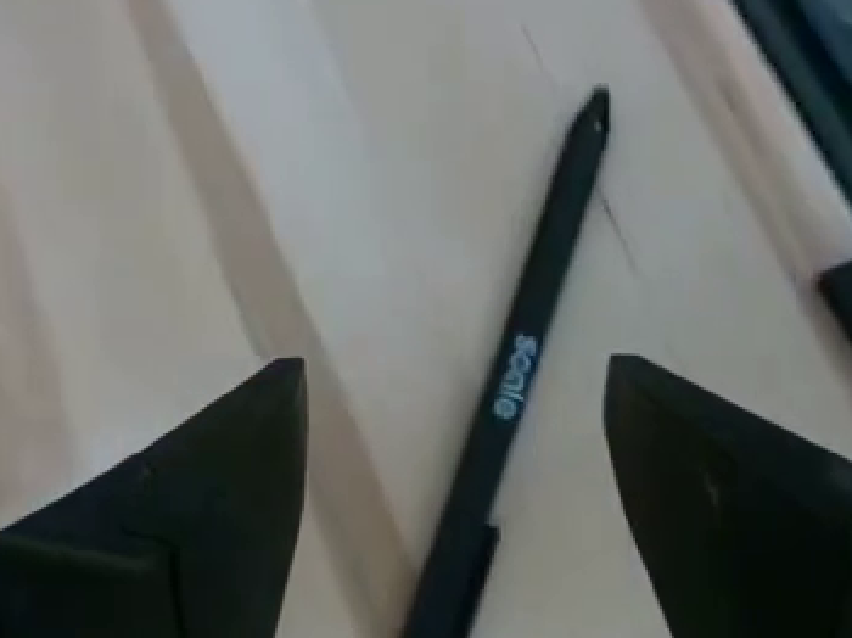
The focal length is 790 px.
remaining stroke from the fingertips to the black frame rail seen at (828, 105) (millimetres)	98
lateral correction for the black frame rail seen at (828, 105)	right
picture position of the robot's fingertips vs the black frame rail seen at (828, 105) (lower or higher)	lower
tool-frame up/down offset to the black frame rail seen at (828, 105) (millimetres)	24 up
